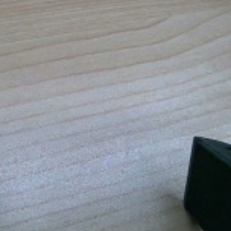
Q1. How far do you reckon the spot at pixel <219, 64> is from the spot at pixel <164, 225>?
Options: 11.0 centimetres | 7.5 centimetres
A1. 7.5 centimetres

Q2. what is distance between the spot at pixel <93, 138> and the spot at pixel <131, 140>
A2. 1.4 centimetres

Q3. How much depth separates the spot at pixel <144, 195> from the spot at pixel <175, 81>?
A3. 2.9 centimetres

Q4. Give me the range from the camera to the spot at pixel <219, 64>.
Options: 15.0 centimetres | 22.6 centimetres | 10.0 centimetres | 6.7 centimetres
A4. 15.0 centimetres

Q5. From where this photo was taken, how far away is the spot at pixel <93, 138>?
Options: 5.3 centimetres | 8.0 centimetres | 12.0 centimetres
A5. 12.0 centimetres

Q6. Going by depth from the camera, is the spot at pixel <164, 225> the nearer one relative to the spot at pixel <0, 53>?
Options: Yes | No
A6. Yes

